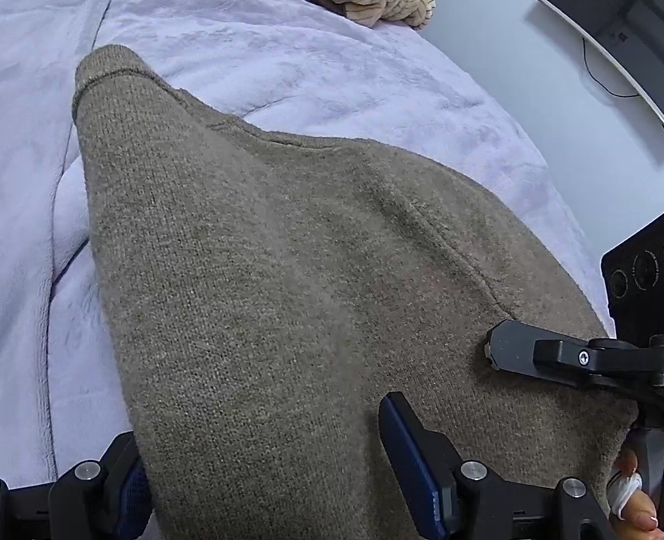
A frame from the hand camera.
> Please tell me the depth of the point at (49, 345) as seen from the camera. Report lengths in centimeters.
The point at (49, 345) sits about 14.8 centimetres away.
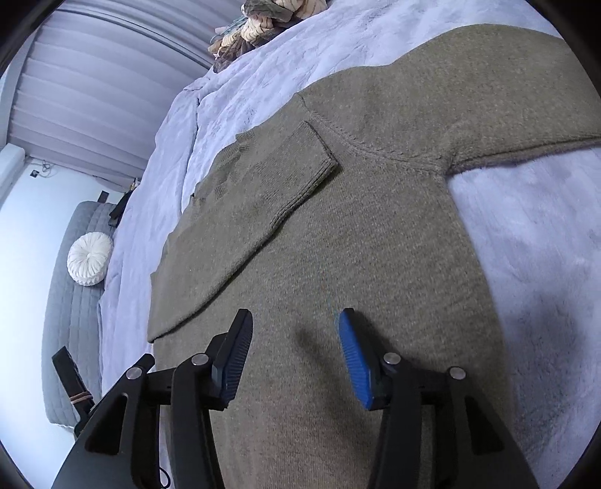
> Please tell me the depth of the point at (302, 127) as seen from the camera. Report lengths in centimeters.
The point at (302, 127) sits about 19.7 centimetres away.
